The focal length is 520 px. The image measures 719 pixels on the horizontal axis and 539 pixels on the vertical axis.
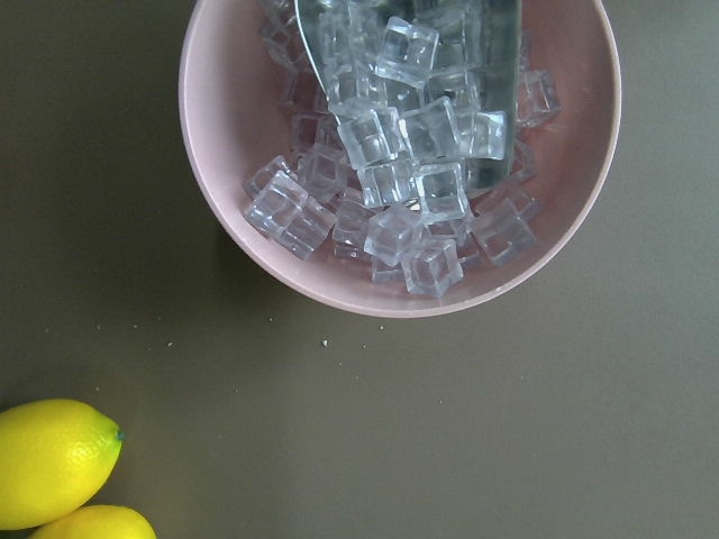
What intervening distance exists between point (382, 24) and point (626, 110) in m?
0.185

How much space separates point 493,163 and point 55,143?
267 millimetres

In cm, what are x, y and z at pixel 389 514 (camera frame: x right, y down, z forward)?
(1.9, 16.2, 34.0)

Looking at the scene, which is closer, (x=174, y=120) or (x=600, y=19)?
(x=600, y=19)

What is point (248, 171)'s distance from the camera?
0.285 meters

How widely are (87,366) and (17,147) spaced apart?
0.473 feet

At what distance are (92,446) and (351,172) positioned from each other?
8.24 inches

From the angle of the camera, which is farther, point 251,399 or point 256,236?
point 251,399

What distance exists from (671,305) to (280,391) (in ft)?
0.855

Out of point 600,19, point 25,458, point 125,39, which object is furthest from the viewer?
point 125,39

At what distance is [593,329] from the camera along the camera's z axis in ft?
1.111

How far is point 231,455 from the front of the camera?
335mm

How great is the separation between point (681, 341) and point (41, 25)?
0.456 meters

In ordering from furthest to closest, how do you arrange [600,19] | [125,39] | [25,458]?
[125,39]
[25,458]
[600,19]

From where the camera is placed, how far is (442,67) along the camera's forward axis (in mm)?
244

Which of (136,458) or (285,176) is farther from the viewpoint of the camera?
(136,458)

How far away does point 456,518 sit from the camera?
0.341 metres

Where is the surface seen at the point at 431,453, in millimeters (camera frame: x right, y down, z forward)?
(46, 121, 339)

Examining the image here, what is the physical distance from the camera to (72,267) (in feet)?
1.074

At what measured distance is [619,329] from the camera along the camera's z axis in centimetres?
33.9

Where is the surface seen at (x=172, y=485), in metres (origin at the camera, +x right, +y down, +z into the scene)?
(-0.121, 0.141, 0.335)

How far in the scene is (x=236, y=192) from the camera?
0.264m

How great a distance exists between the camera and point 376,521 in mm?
340
